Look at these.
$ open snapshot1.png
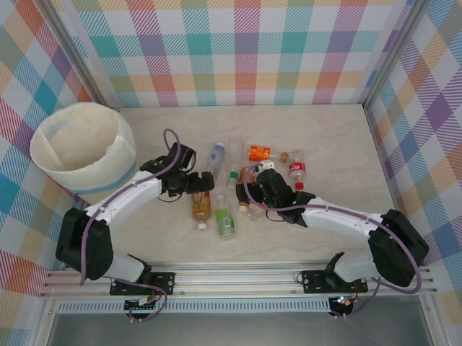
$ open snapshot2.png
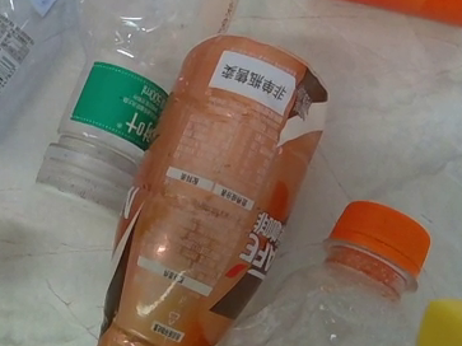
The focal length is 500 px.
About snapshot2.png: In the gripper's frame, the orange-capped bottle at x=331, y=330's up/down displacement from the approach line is 4.2 cm down.
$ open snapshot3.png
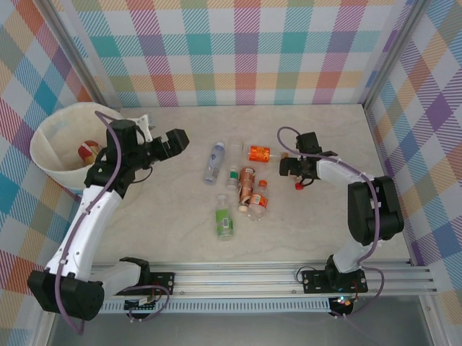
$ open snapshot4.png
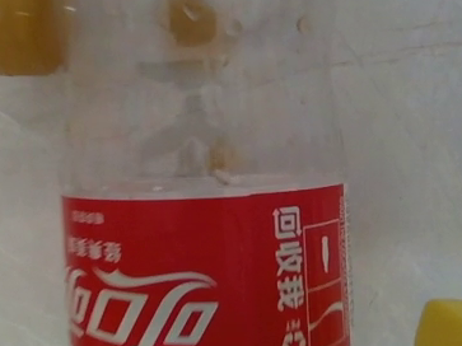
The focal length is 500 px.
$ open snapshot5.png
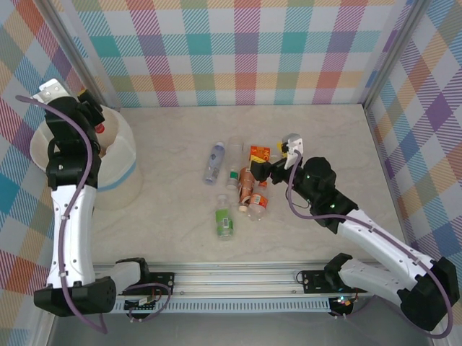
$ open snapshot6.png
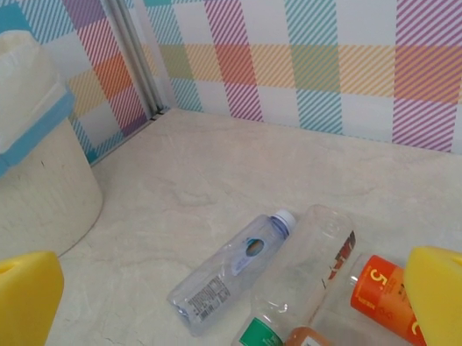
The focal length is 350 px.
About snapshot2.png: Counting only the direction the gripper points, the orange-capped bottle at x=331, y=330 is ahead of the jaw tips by 3.8 cm.
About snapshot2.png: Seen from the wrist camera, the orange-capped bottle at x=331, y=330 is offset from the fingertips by 4.9 cm to the right.
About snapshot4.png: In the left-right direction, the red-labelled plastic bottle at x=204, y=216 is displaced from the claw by 0.6 cm to the right.
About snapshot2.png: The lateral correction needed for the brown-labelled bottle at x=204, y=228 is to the right.
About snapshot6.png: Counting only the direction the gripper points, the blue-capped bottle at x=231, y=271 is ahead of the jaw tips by 21.0 cm.
